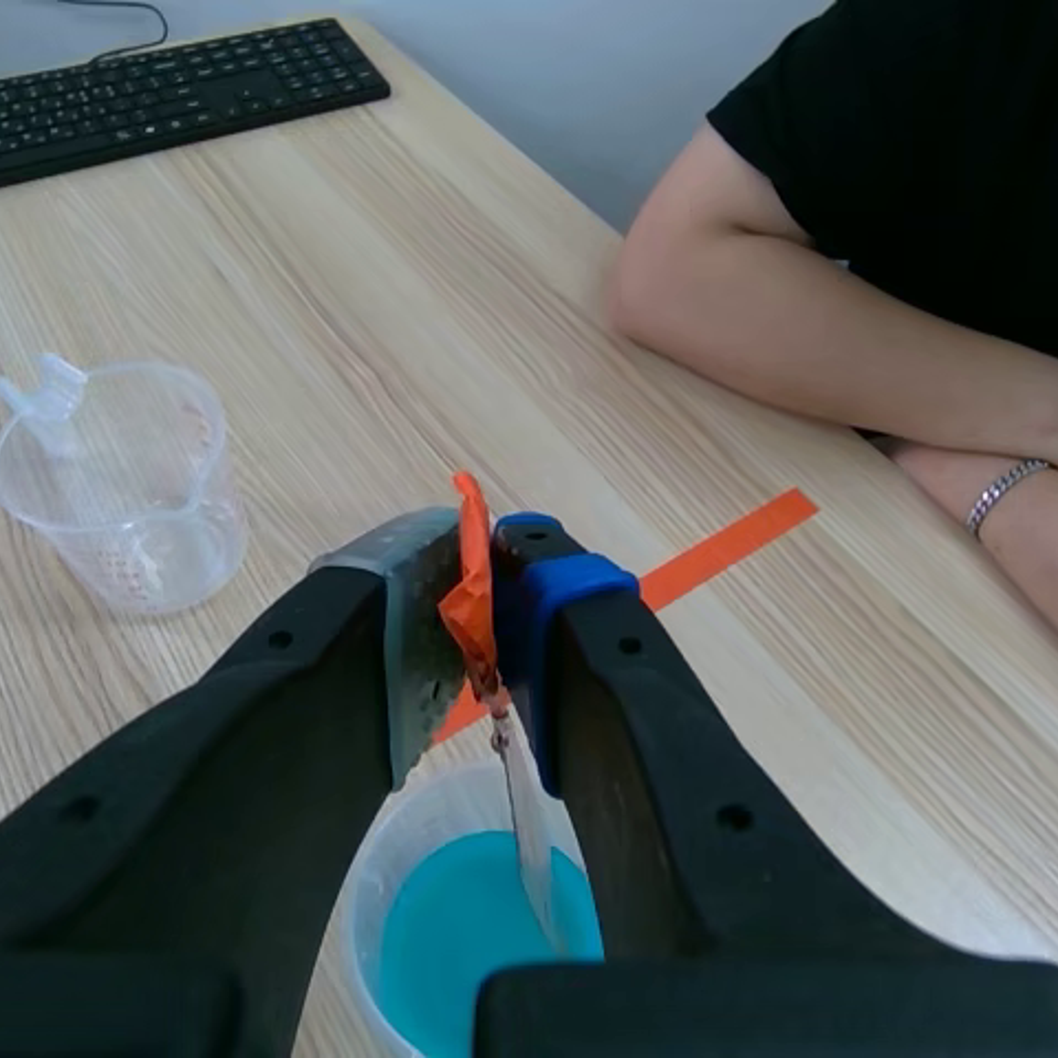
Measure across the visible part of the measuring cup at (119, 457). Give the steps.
Real size ~ 10.8 cm
Opposite edges: (111, 606), (125, 363)
Size in the image = sqrt((125 - 111)**2 + (606 - 363)**2) = 243 px
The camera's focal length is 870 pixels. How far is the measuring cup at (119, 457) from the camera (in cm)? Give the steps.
Distance = focal length * real size / size in the image = 870 * 10.8 / 243 = 38.7 cm
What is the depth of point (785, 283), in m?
0.469
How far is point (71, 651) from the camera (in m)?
0.391
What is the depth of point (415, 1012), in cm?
29.7
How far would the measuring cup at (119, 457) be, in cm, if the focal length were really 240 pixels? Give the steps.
Distance = focal length * real size / size in the image = 240 * 10.8 / 243 = 10.7 cm
